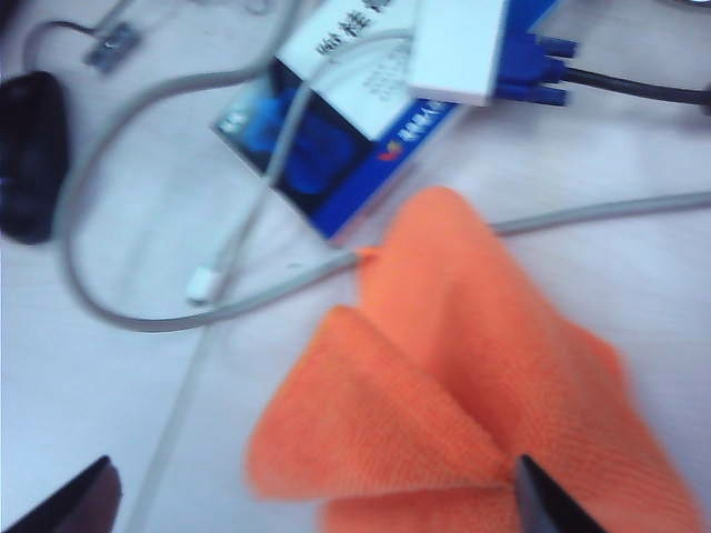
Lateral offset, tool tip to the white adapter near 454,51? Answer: Maybe 1.9 inches to the right.
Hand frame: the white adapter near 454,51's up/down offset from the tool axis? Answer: Approximately 1.6 inches up.
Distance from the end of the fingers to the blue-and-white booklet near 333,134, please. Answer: Approximately 7.9 inches.
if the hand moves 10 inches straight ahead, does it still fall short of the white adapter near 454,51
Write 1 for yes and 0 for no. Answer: 0
